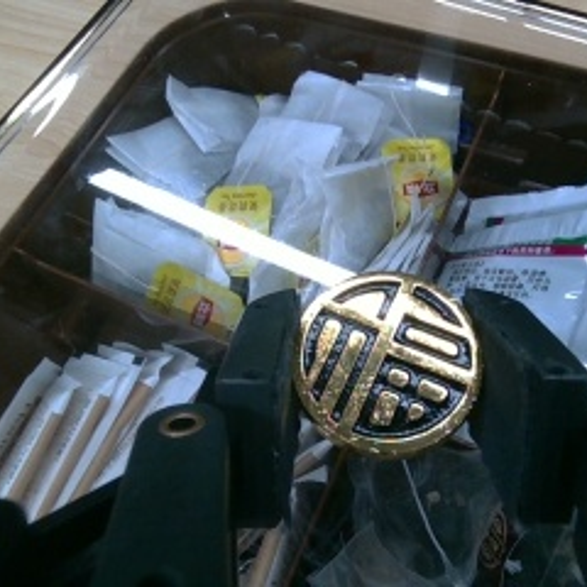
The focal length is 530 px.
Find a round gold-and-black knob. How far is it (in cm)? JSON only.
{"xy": [387, 365], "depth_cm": 8.7}
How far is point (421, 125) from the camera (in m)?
0.199
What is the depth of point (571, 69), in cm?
17.5
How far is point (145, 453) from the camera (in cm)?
6.1
